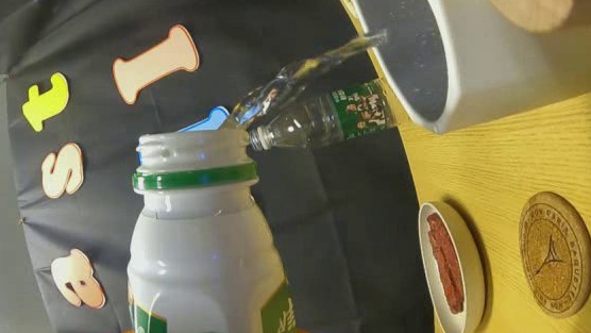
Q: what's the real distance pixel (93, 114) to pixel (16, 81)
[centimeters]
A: 54.1cm
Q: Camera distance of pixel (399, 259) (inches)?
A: 28.0in
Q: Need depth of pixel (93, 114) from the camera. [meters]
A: 0.955m
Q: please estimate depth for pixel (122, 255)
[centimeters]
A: 88.3cm
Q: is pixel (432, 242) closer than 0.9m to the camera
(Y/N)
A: Y
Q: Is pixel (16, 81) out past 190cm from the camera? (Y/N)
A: N
